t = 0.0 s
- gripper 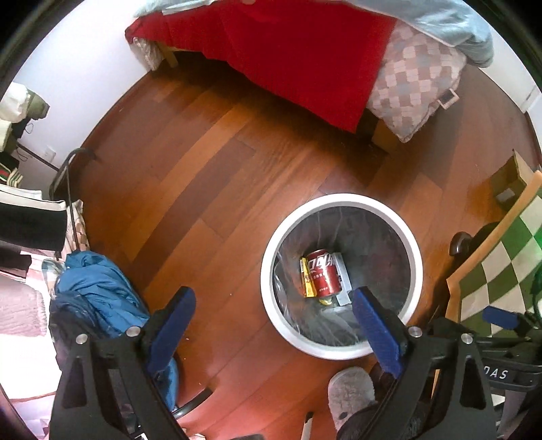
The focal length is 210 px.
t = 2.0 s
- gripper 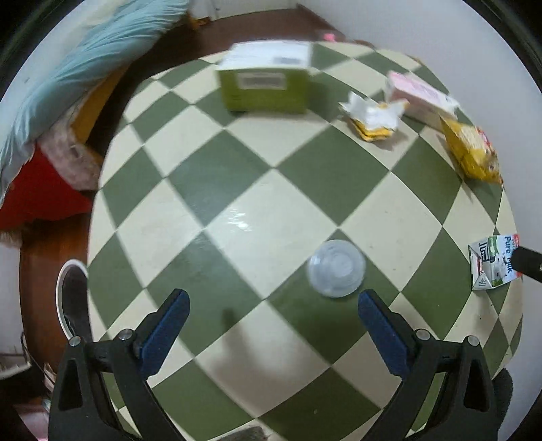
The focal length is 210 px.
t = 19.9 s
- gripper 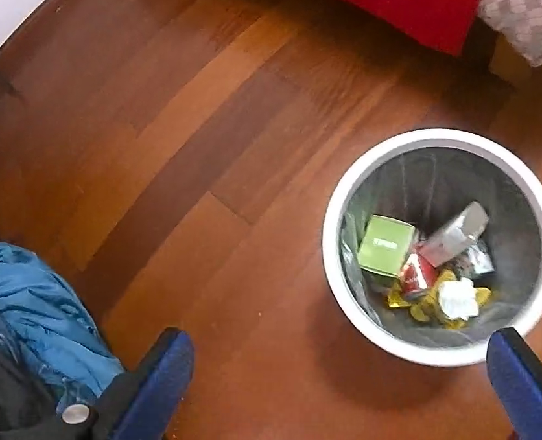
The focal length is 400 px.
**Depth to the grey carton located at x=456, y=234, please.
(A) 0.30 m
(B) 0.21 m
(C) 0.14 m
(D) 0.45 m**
(D) 0.45 m

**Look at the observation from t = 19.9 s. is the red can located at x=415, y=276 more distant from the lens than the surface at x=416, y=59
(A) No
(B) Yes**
(A) No

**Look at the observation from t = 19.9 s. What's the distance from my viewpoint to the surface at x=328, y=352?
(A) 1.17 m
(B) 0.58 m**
(B) 0.58 m

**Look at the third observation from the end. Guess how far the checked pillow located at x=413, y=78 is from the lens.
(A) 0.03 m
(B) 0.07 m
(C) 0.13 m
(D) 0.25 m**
(D) 0.25 m

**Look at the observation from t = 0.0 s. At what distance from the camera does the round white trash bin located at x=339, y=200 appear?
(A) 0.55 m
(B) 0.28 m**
(B) 0.28 m

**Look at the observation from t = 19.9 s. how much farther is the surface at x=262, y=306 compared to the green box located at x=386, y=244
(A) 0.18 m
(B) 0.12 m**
(A) 0.18 m

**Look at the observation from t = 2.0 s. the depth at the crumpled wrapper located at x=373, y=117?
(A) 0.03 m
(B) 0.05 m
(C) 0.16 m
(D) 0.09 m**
(C) 0.16 m

